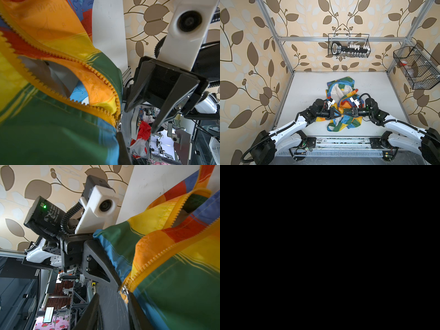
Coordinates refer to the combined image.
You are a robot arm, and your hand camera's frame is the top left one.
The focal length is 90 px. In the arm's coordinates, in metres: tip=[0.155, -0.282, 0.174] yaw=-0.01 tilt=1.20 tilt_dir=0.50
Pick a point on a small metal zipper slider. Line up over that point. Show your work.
Small metal zipper slider: at (118, 124)
Where the gripper would land: (25, 116)
Error right in the image ≈ 0.003 m
Error up in the image ≈ 0.012 m, after correcting for the viewing angle (in raw pixels, the point is below the landing spot)
Image right, in the arm's axes = (cos(yaw), sin(yaw)) = (cos(-0.01), sin(-0.01)) = (1.000, -0.010)
Image up, in the arm's axes = (-sin(yaw), cos(yaw)) = (0.010, 1.000)
Move = error right × image right + error up × image up = 0.003 × (1.000, -0.010) + 0.012 × (0.010, 1.000) = (0.003, 0.012) m
Goal = tip + move = (0.155, -0.282) + (0.003, 0.012) = (0.158, -0.270) m
Distance to move = √(0.003² + 0.012²) = 0.012 m
Lined up already (within 0.02 m)? 0.012 < 0.02, so yes
